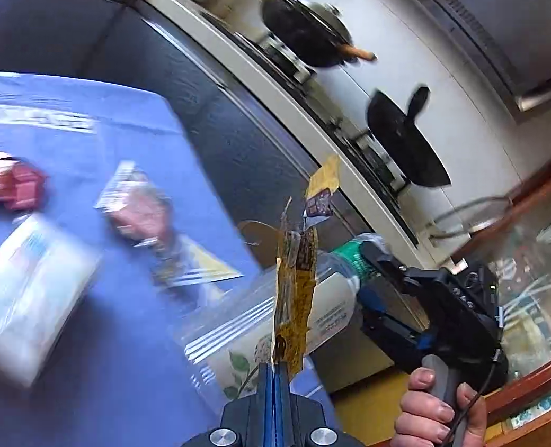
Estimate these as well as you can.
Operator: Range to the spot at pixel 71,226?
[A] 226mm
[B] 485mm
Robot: A
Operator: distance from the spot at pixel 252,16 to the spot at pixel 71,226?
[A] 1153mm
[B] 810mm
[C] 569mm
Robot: A
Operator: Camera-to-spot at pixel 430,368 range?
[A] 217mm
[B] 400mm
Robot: A
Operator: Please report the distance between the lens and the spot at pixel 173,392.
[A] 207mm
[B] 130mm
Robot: A
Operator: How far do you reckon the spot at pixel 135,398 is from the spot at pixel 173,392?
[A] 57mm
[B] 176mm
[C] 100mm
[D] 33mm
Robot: D
